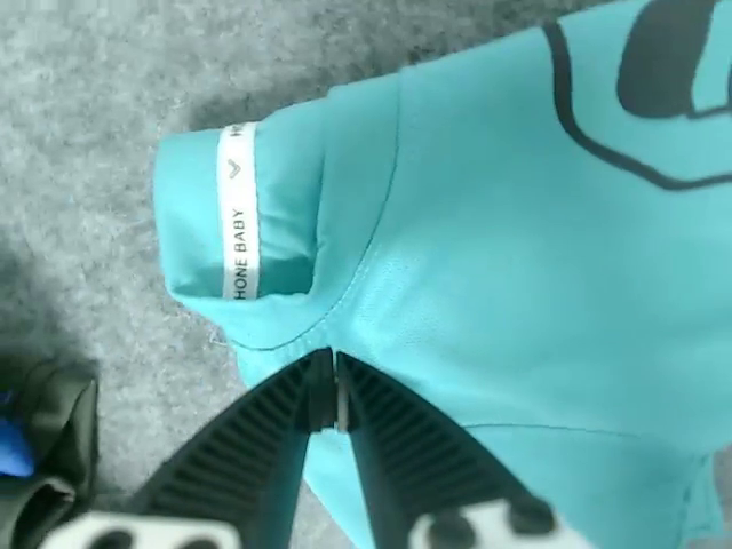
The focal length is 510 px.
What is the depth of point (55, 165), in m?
0.170
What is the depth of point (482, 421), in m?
0.173
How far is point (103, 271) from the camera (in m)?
0.179
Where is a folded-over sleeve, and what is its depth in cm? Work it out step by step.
Location: (230, 229)
Opposite edges: (161, 259), (387, 194)
Size in pixels = sqrt((387 - 161)^2 + (259 - 194)^2) = 235 px
Physical size ≈ 6.6 cm
Depth = focal length * physical size / size in pixels = 510 * 6.6 / 235 = 14.3 cm
